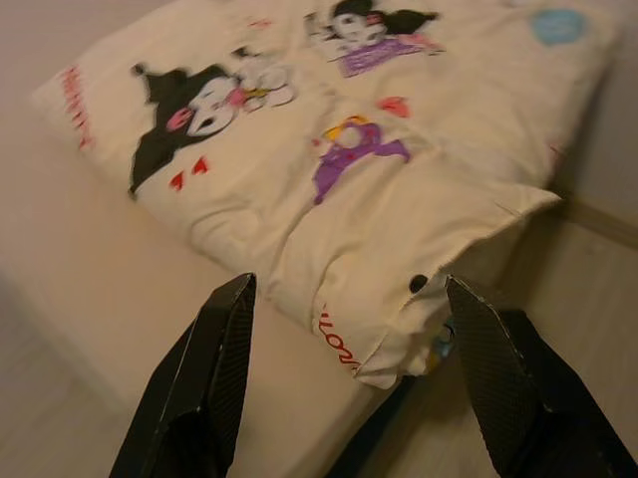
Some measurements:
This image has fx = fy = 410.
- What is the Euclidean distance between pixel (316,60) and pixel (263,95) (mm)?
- Roughly 211 mm.
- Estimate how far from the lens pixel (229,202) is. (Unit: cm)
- Around 43.4 cm.
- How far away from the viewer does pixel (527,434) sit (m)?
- Its depth is about 0.073 m.
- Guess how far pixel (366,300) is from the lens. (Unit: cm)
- I'd say 34.2 cm.
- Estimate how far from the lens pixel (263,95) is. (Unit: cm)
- About 49.8 cm from the camera.
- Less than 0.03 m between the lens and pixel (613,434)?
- no
